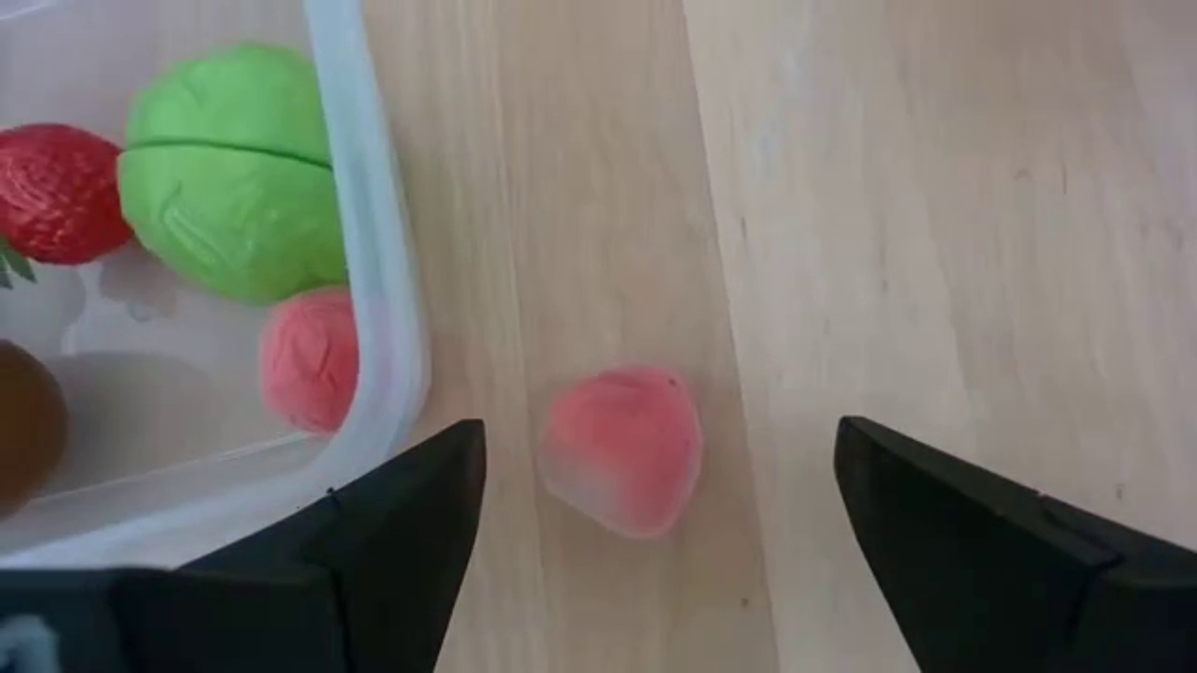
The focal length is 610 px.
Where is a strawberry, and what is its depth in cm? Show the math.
Location: (55, 187)
Opposite edges: (66, 126), (66, 264)
Span in the image = 264 - 126 = 138 px
Actual span ≈ 3.0 cm
Distance from the camera = focal length × actual span / span in the image = 610 × 3.0 / 138 = 13.3 cm
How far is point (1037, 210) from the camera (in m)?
0.131
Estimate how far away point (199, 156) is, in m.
0.109
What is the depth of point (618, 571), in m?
0.130
